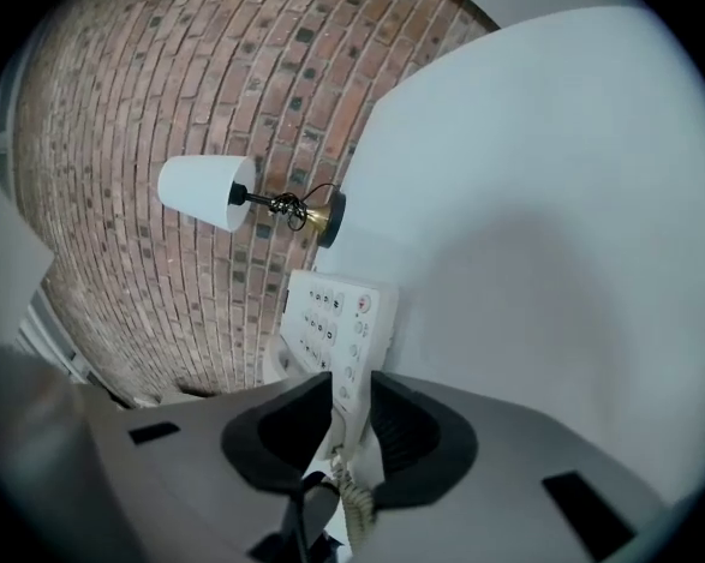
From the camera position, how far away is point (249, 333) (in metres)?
0.682

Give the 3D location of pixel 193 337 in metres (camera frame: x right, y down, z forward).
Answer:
(-0.705, 0.247, 0.634)

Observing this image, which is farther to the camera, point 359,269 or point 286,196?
point 286,196

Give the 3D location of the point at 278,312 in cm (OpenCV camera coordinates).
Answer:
(-28.1, 11.7, 65.1)

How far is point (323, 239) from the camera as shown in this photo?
14.89 inches

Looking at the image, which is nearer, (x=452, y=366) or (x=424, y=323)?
(x=452, y=366)

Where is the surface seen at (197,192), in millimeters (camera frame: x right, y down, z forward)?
(-271, -158, 243)

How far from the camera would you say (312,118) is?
1.131ft

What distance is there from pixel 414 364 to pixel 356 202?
0.273 m

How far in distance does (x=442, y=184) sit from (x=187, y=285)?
74.9 centimetres

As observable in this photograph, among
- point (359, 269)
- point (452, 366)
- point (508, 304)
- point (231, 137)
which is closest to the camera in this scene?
point (508, 304)

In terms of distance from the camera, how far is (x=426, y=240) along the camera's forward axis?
0.134m

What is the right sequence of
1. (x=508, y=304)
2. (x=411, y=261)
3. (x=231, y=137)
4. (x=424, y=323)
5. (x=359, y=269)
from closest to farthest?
(x=508, y=304) < (x=424, y=323) < (x=411, y=261) < (x=359, y=269) < (x=231, y=137)

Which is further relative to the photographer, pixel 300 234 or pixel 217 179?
pixel 300 234

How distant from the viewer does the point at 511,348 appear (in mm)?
66

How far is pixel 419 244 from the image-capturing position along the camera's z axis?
0.142 meters

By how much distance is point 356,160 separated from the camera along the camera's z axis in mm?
368

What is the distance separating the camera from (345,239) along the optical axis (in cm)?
31.6

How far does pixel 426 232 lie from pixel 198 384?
142.7cm

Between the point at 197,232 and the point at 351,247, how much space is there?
47.9cm

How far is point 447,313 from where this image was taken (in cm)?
10.5

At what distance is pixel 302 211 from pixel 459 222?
323mm

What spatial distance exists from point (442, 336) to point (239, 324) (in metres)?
0.753
